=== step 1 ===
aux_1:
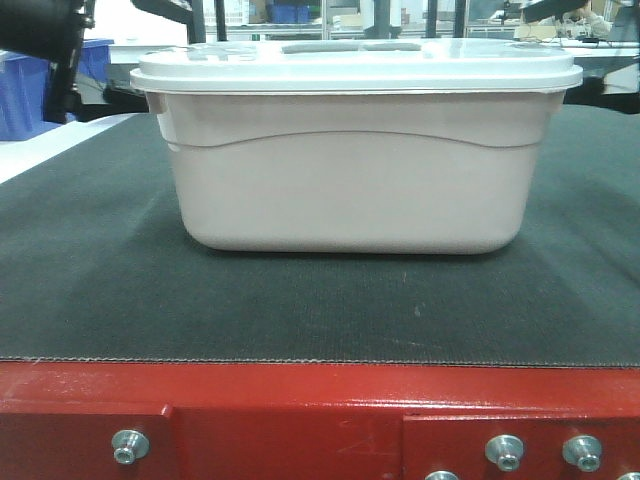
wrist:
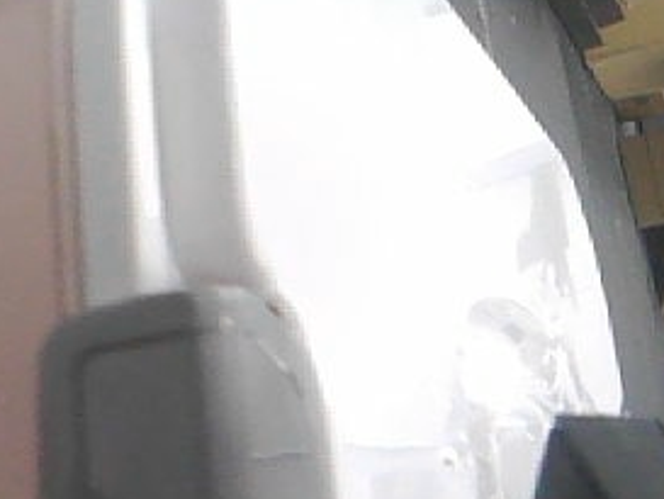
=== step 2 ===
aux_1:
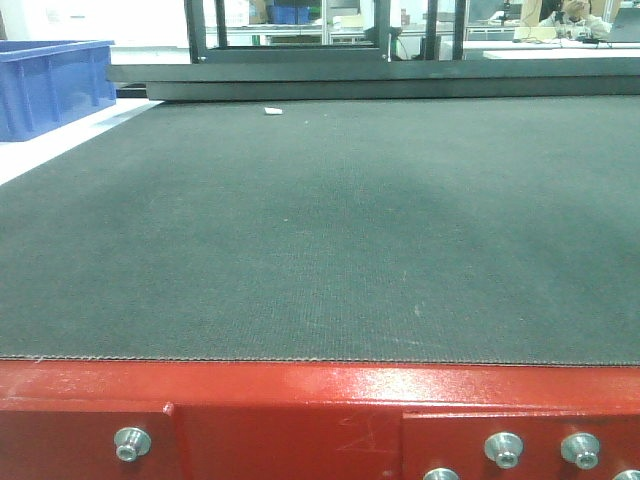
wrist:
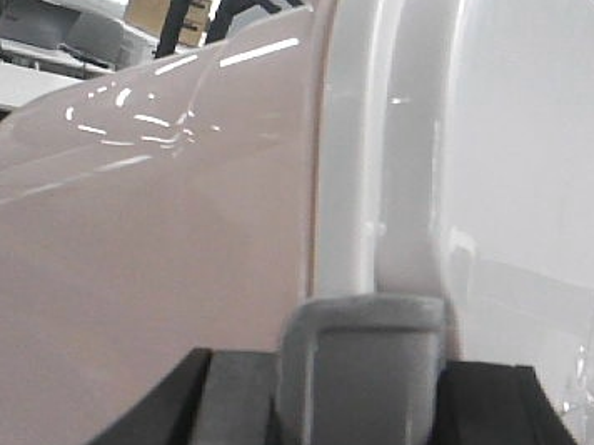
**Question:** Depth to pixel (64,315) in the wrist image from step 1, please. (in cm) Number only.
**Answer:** 14

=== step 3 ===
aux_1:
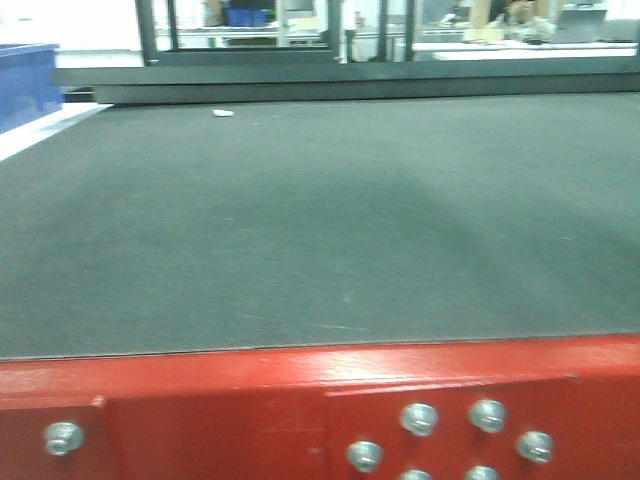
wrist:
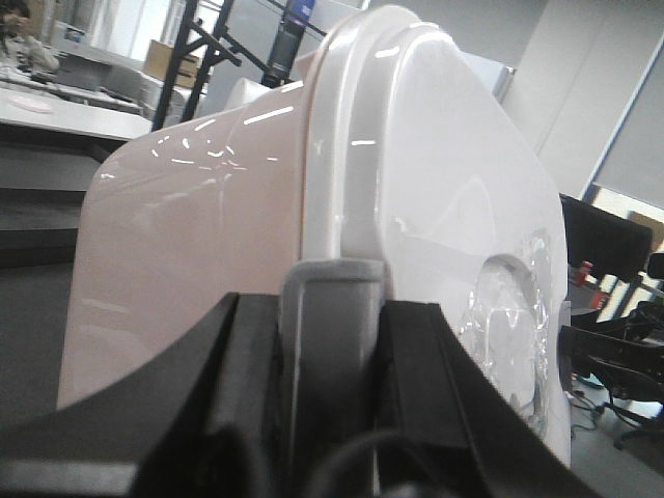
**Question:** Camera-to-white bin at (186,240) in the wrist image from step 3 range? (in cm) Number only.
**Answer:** 21

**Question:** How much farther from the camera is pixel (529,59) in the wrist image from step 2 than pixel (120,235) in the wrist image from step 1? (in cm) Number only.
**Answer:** 3

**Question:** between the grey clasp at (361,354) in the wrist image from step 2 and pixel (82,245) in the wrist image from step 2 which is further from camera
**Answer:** pixel (82,245) in the wrist image from step 2

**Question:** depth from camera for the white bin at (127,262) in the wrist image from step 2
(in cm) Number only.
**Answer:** 18

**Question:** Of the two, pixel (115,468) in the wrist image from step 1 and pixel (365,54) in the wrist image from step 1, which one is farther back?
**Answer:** pixel (365,54) in the wrist image from step 1

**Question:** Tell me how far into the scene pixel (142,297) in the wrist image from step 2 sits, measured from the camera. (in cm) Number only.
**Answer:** 18

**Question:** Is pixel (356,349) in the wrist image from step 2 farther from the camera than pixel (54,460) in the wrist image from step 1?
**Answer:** No.

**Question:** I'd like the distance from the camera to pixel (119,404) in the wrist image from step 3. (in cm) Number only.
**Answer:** 7

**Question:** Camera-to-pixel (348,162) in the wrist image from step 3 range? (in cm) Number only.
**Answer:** 14

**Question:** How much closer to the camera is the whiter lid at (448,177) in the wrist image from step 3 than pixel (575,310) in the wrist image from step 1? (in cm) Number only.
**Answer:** 18

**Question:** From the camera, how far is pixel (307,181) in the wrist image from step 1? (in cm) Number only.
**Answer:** 17

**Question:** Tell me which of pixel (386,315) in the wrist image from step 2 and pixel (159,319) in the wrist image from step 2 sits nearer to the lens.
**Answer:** pixel (386,315) in the wrist image from step 2

